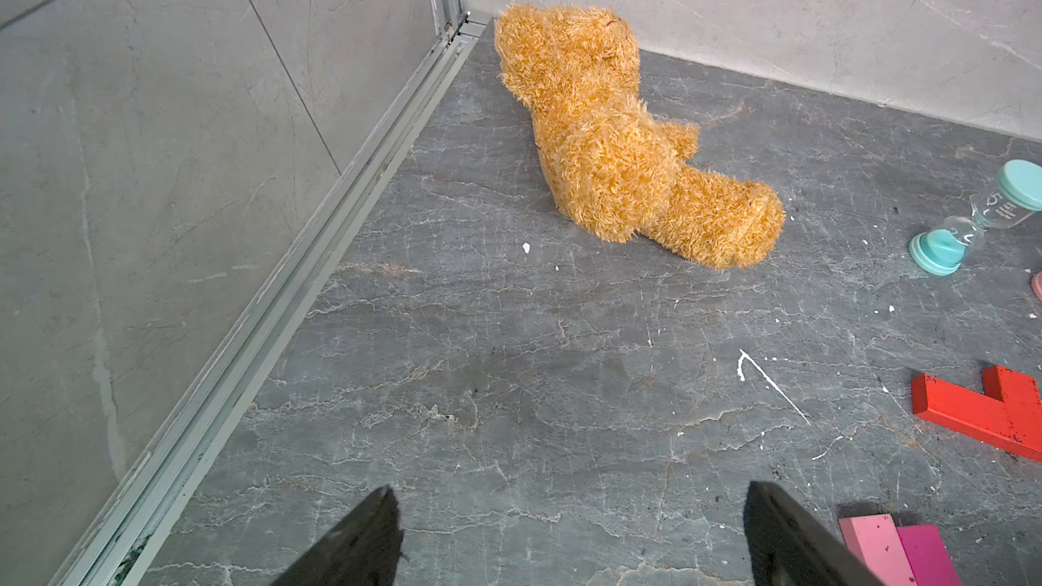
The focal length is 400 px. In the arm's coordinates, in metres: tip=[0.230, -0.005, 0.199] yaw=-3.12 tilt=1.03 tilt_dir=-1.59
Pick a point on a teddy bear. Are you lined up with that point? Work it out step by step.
Teddy bear: at (626, 147)
Where the gripper would land if it went straight down: (555, 542)
Gap right in the picture: about 0.029 m
Gap up in the picture: about 0.162 m
Picture right, in the arm's axes = (cos(yaw), sin(yaw)) = (cos(-3.12), sin(-3.12)) = (-1.000, -0.022)
Picture up, in the arm's axes = (-sin(yaw), cos(yaw)) = (0.022, -1.000)
Move = gap right * picture right + gap up * picture up = 0.029 * (-1.000, -0.022) + 0.162 * (0.022, -1.000) = (-0.025, -0.163) m
Goal = tip + move = (0.230, -0.005) + (-0.025, -0.163) = (0.205, -0.168) m
Distance to move = sqrt((-0.025)^2 + (-0.163)^2) = 0.165 m
Lined up (within 0.02 m)? 0.165 >= 0.02, so no
